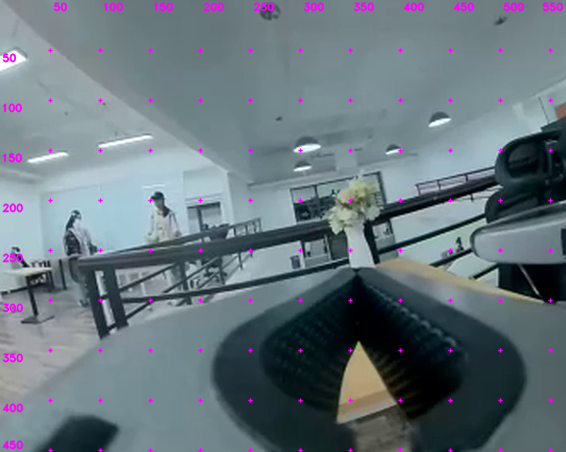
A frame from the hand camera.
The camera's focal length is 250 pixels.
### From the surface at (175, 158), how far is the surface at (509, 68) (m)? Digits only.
7.32

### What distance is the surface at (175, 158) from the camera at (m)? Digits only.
5.52

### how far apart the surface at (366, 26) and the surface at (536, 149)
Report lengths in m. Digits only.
3.09

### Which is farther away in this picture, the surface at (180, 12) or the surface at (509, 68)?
surface at (509, 68)

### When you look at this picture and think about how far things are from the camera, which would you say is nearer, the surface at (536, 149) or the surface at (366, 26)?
surface at (536, 149)

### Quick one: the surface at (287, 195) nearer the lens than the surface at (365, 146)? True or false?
false

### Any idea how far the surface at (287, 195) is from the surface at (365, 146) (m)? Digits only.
2.69

